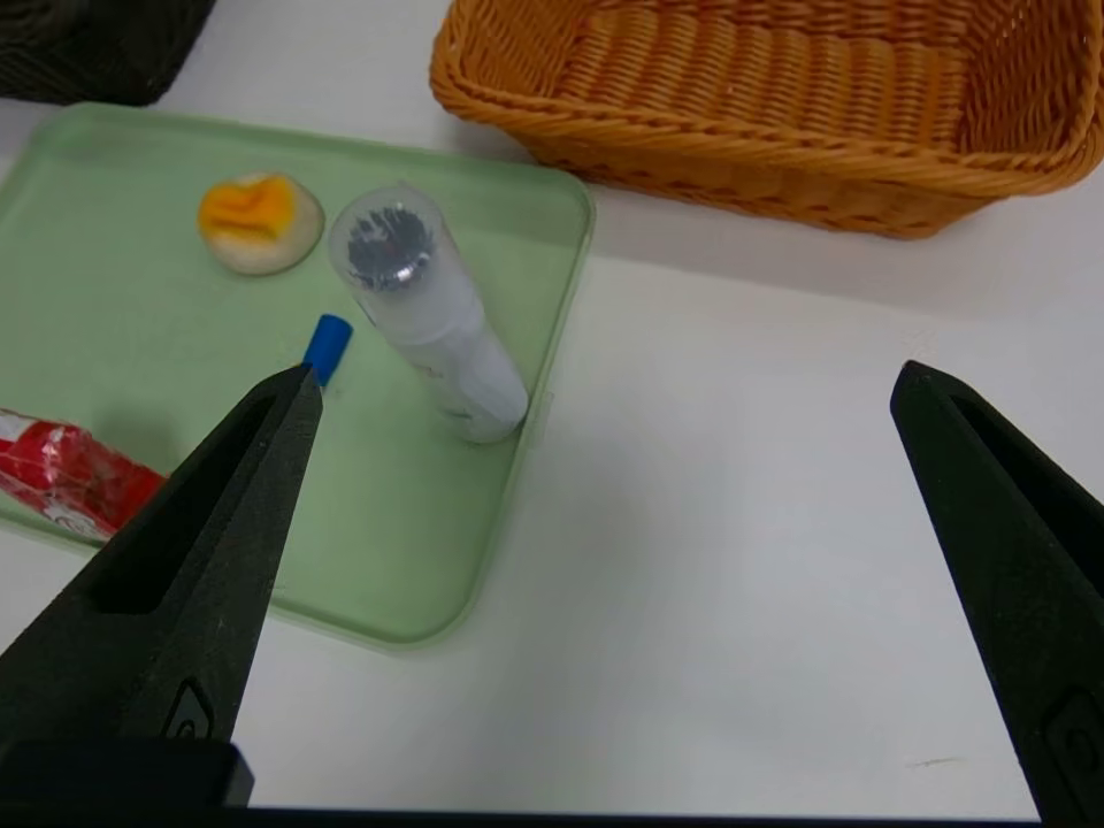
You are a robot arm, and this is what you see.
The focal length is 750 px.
gripper aperture needed for the upright white bottle?
Answer: ~3.8 centimeters
What's the camera depth reading for the upright white bottle?
Answer: ~25.3 centimeters
Which one is closer up, the blue-capped marker or the red carton?
Answer: The red carton
I'd like the distance from the camera to the pale bun.
Answer: ~40.3 centimeters
